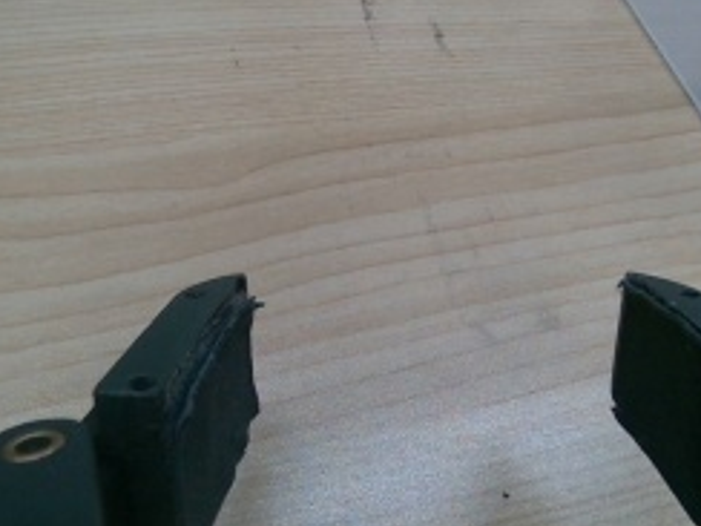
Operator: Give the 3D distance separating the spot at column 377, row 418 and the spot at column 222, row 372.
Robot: About 5.1 centimeters
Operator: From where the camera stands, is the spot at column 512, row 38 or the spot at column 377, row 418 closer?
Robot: The spot at column 377, row 418
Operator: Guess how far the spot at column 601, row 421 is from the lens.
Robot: About 12.5 centimeters
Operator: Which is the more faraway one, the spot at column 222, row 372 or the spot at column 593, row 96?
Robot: The spot at column 593, row 96
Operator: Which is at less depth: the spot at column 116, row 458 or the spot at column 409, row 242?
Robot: The spot at column 116, row 458
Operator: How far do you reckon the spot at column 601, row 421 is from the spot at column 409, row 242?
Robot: About 5.7 centimeters
